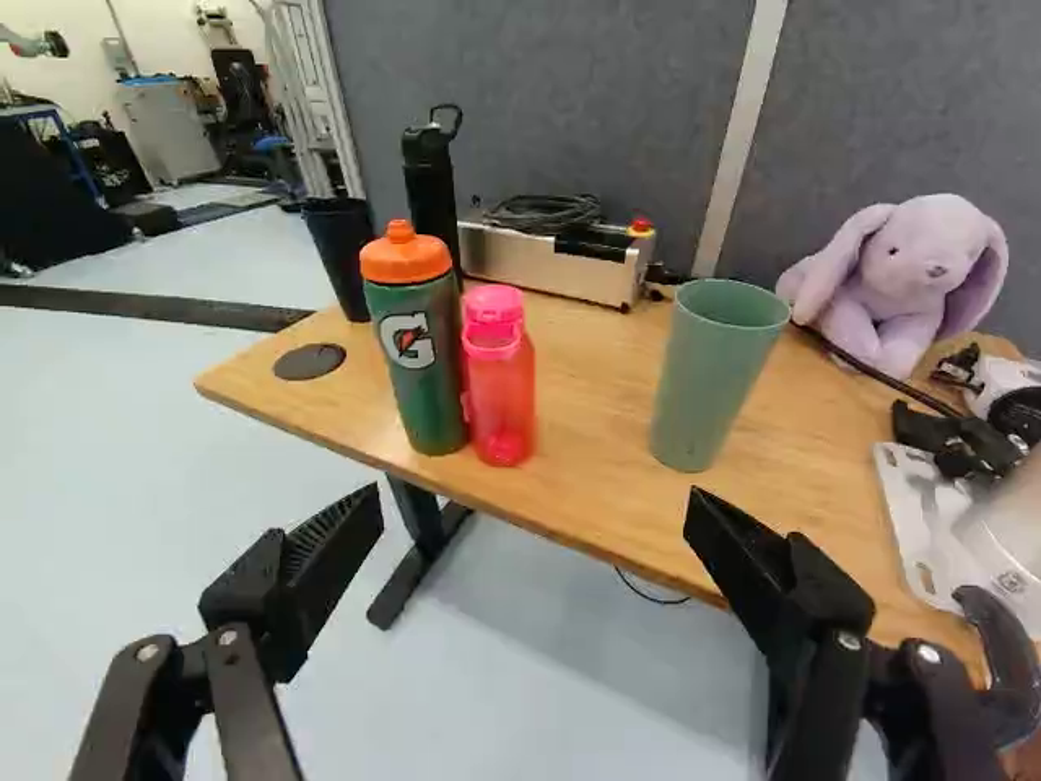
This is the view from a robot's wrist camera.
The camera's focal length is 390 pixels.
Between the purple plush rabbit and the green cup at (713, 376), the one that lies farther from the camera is the purple plush rabbit.
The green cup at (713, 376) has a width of 73 mm.
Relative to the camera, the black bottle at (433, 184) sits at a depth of 545 mm.
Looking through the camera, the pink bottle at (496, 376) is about 311 mm away.
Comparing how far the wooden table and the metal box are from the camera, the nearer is the wooden table.
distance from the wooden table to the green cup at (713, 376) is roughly 143 mm
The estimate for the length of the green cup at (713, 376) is 170 mm.
